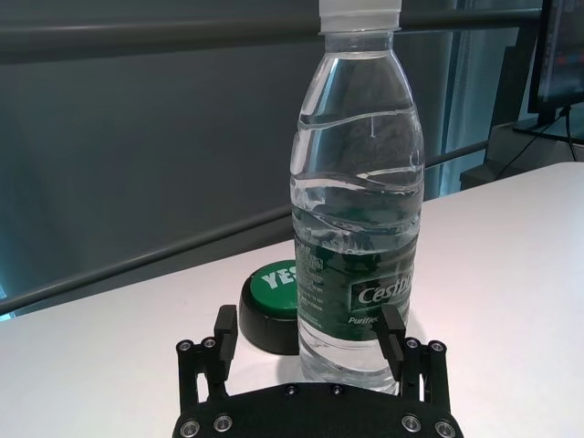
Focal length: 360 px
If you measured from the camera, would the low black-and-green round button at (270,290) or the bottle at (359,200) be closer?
The bottle

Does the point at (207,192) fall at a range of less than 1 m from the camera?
Yes

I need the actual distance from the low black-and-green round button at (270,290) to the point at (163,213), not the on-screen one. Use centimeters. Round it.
58 cm

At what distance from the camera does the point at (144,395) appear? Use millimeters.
238 mm

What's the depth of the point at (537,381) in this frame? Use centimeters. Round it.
23 cm

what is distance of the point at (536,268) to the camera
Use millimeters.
335 mm

